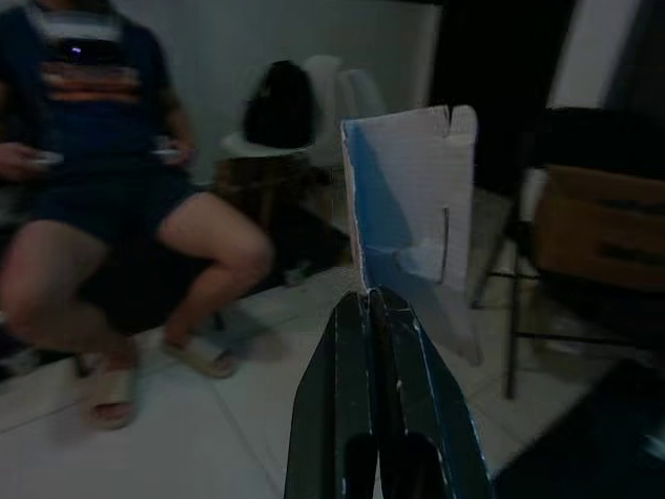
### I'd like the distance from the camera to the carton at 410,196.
approximately 13.1 cm

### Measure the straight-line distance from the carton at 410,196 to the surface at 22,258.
approximately 92.5 cm

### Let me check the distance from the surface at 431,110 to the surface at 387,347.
approximately 7.4 cm

